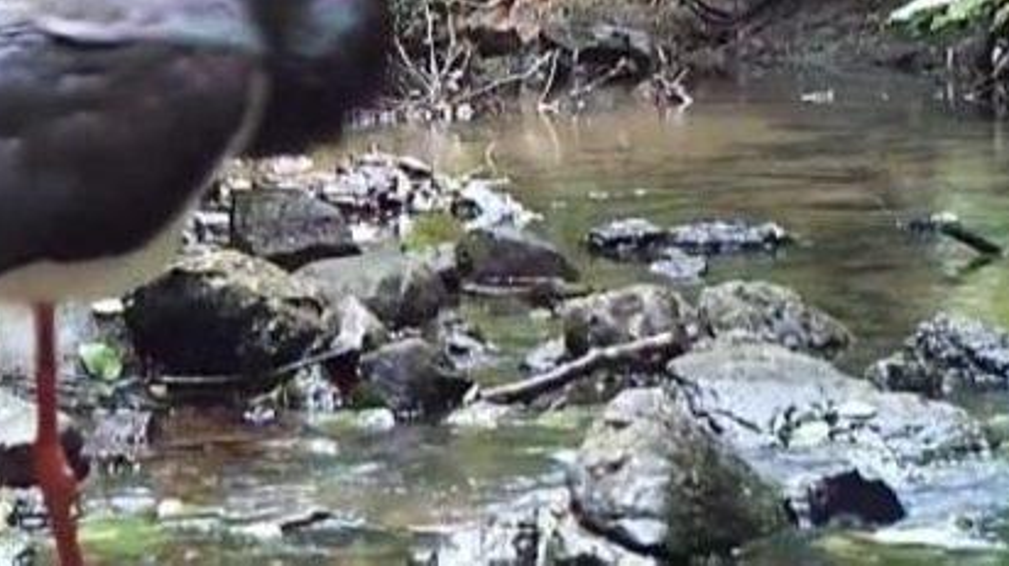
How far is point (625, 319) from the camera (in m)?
7.500
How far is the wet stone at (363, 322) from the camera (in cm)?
727.7
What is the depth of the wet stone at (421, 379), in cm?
684.8
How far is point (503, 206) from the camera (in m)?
10.703
